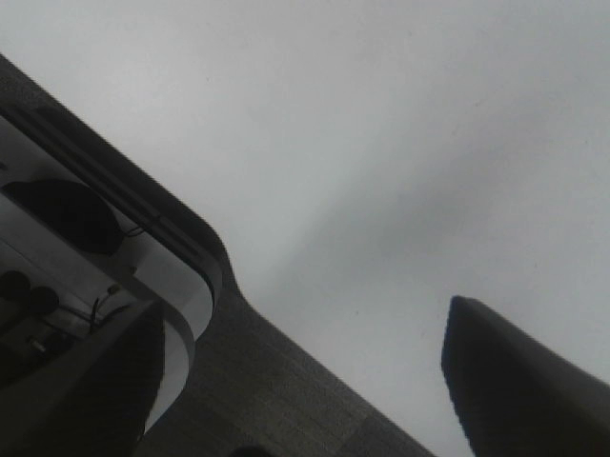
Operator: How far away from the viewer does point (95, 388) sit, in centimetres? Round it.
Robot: 8
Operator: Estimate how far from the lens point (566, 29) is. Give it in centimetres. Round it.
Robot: 28
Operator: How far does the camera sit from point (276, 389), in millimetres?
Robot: 1128
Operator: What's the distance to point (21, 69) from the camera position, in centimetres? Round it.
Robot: 26
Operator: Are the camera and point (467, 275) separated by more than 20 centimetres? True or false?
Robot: true
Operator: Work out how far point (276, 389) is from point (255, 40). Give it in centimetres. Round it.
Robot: 101
